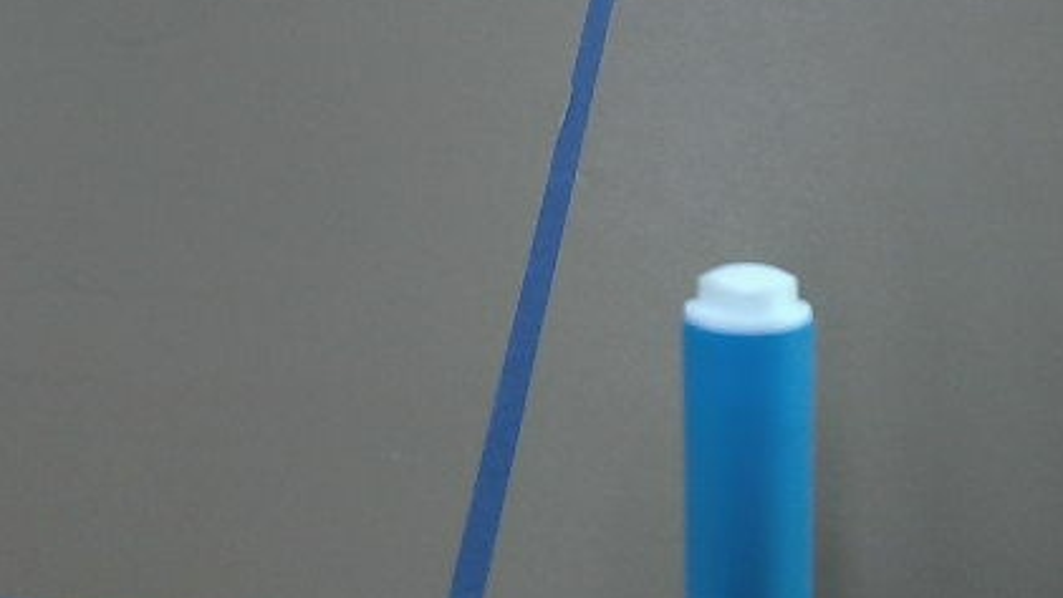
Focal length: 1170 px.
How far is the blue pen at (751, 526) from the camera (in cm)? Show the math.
Real size ≈ 1.8 cm
Edges: (688, 526), (811, 526)
Apparent size = 811 - 688 = 123 px
Distance from the camera = focal length · real size / apparent size = 1170 · 1.8 / 123 = 17.1 cm
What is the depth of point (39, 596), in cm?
33.9
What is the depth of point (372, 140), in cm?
44.4
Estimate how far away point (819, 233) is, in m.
0.397
